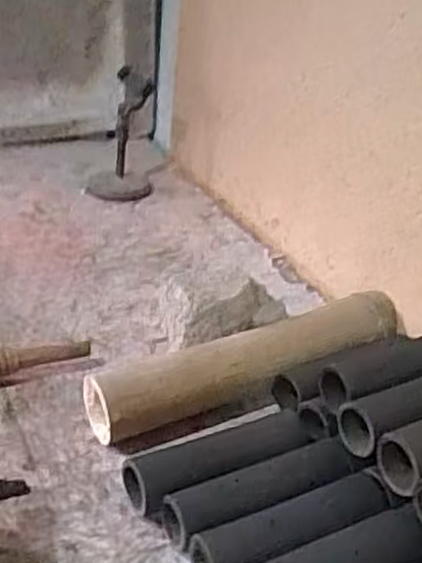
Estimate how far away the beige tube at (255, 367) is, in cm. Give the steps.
Opposite edges: (85, 416), (394, 306)
Physical size ≈ 37.1 cm
Size in the image = sqrt((394 - 85)^2 + (416 - 306)^2) = 328 px
Focal length ≈ 750 px
Distance = focal length * physical size / size in the image = 750 * 37.1 / 328 = 84.8 cm
